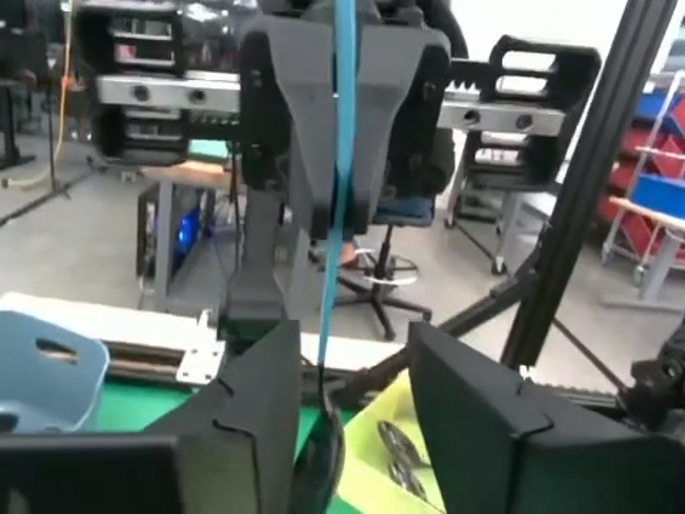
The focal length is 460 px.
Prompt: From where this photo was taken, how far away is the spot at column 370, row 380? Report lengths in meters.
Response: The depth is 0.600 m.

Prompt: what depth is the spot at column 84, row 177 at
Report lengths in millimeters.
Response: It's 3852 mm away.

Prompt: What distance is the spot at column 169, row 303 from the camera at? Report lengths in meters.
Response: 1.957 m from the camera.

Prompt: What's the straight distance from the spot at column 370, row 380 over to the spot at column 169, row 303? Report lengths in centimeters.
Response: roughly 157.1 cm

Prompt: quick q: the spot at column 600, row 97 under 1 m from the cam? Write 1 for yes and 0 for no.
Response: 1

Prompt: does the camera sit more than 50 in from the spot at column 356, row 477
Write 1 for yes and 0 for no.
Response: 0

